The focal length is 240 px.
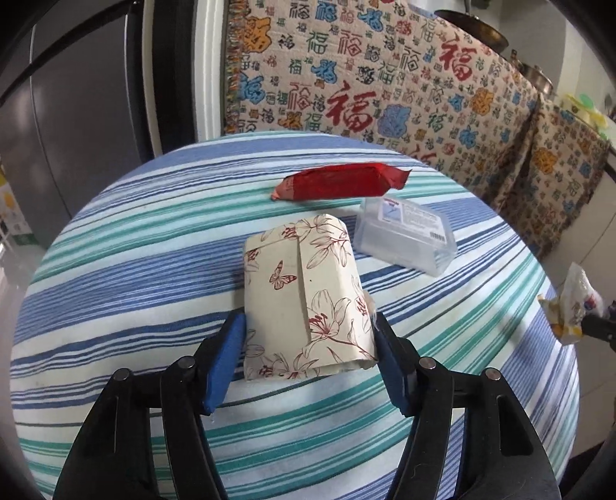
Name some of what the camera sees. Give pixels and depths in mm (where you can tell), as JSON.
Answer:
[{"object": "red wrapper", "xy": [339, 185], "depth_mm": 190}, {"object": "clear plastic box", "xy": [408, 239]}, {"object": "striped table", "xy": [116, 269], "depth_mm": 146}]

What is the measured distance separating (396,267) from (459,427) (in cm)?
14.0

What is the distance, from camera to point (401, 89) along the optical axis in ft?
1.416

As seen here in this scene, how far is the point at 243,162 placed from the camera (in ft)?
0.890

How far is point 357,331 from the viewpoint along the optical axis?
3.66 inches

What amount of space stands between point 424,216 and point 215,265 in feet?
0.581

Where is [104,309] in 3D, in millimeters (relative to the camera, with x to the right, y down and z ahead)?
(-145, 40, 123)

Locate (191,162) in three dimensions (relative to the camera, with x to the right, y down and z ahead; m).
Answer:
(-0.144, -0.118, 0.260)

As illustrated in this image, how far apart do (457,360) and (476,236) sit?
0.180 metres

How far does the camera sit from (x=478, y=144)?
537 millimetres

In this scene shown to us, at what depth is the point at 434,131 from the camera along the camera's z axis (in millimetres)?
521

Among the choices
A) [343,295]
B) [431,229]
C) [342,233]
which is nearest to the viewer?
[343,295]

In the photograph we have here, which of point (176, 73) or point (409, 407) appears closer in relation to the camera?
point (409, 407)

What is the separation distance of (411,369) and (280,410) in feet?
0.254

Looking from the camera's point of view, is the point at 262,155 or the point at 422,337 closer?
the point at 422,337

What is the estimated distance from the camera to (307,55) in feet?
1.217

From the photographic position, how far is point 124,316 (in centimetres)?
12.5

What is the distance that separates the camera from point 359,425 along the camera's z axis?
10.5 centimetres
